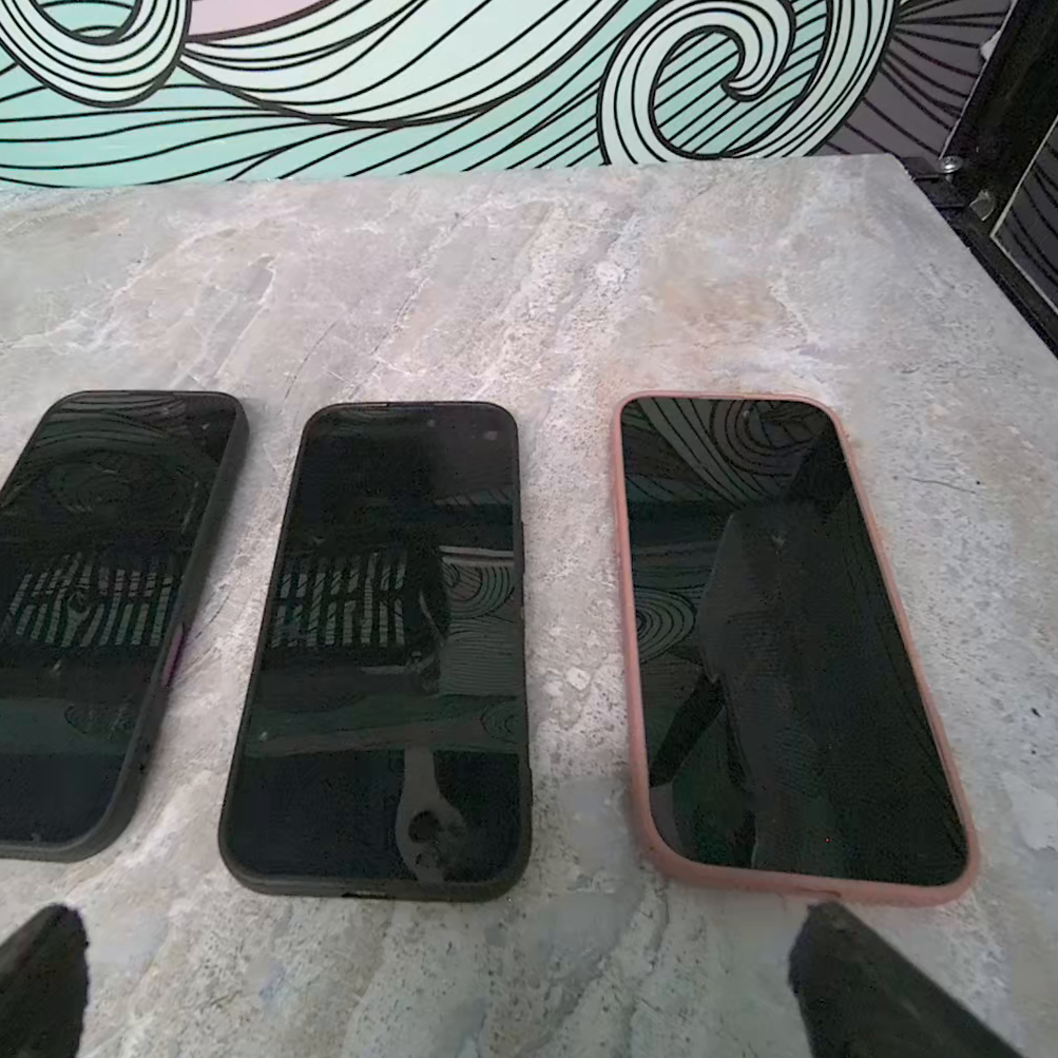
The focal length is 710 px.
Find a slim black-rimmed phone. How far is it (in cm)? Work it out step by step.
Pixel: (379, 650)
Endpoints: (373, 898), (383, 403)
Span in the image = sqrt((383 - 373)**2 + (898 - 403)**2) = 495 px
Physical span ~ 15.1 cm
Distance from the camera = focal length * physical span / span in the image = 710 * 15.1 / 495 = 21.7 cm
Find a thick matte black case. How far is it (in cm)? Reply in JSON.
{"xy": [43, 629], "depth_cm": 20.5}
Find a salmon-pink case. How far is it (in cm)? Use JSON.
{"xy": [795, 639], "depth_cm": 19.2}
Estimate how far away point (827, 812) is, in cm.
16.6
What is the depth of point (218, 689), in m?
0.202
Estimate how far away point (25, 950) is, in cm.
8.2
